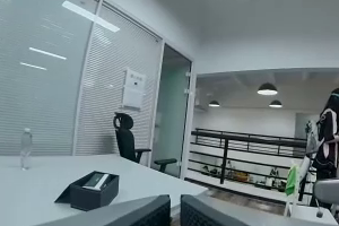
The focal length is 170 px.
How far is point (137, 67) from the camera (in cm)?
210.8
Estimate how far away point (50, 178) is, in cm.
74.3
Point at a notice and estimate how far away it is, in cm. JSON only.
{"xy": [133, 90], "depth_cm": 206.7}
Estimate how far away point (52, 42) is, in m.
1.27
